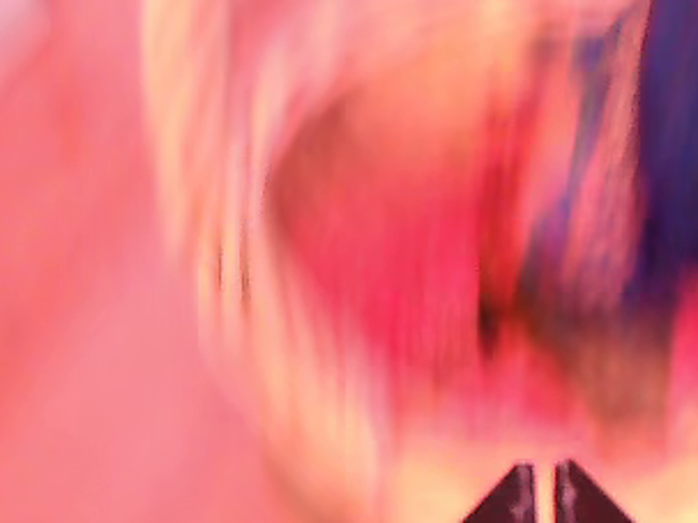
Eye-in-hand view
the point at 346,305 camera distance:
13.7 inches
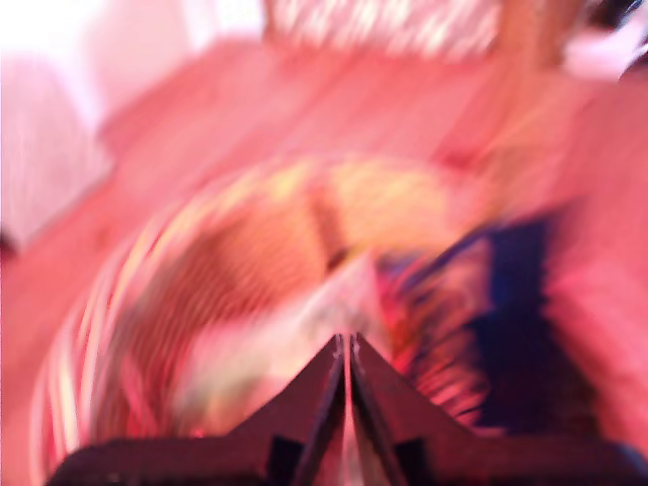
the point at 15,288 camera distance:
14.8 inches
